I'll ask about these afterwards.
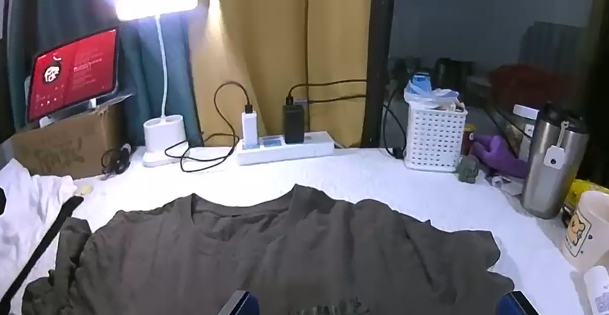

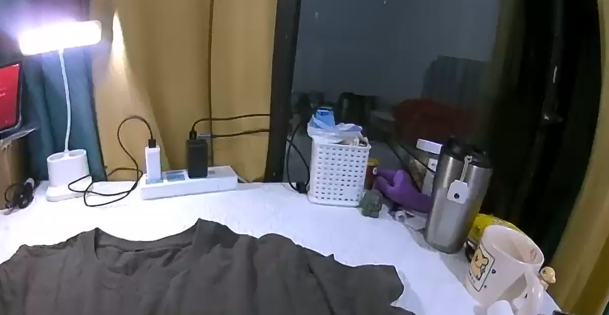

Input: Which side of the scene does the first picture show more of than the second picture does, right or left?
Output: left
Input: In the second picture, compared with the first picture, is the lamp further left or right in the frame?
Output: left
